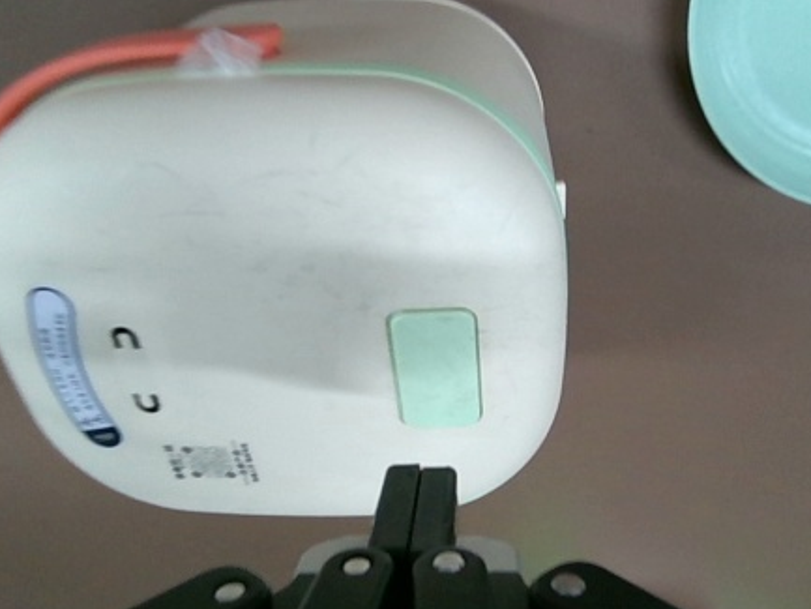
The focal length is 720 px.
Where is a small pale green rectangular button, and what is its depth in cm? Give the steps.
Position in the image: (433, 341)
Endpoints: (394, 370), (478, 365)
Apparent span = sqrt((478 - 394)^2 + (370 - 365)^2) = 84 px
True span ≈ 2.5 cm
Distance from the camera = focal length * true span / apparent span = 720 * 2.5 / 84 = 21.4 cm
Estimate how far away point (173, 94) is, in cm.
19.7
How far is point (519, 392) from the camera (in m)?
0.225
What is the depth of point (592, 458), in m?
0.483
